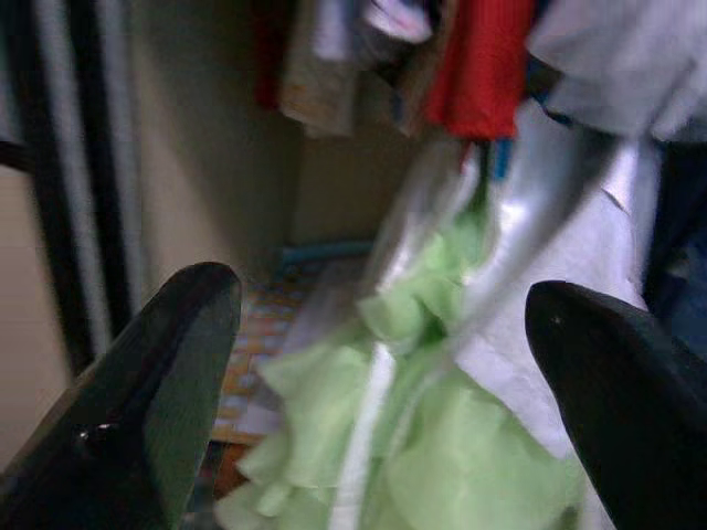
Question: Can you tell if the spot at column 538, row 24 is closer to the camera than the spot at column 334, row 39? Format: JSON
Answer: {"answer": true}

Question: What's the depth to the spot at column 622, row 313? In m, please. A rough figure will do. Format: JSON
Answer: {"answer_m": 0.07}

Question: dist the spot at column 529, row 189 to the spot at column 538, row 24? In m, please. A rough figure will do. Format: JSON
Answer: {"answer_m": 0.13}

Question: Tell which is farther away: the spot at column 550, row 23 or the spot at column 410, row 218. Format: JSON
Answer: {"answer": "spot at column 410, row 218"}

Question: Tell me how far into the scene the spot at column 529, row 189 sits, measured from the camera. In m, please. A rough figure will do. Format: JSON
Answer: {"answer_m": 0.34}

Question: Tell me the distance between the camera and the spot at column 473, row 187. In m, please. A rough figure will do. Format: JSON
Answer: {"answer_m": 0.36}

Question: Can you measure the spot at column 410, row 218 to the spot at column 622, row 313? In m, please. A rough figure will do. Format: JSON
Answer: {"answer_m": 0.30}

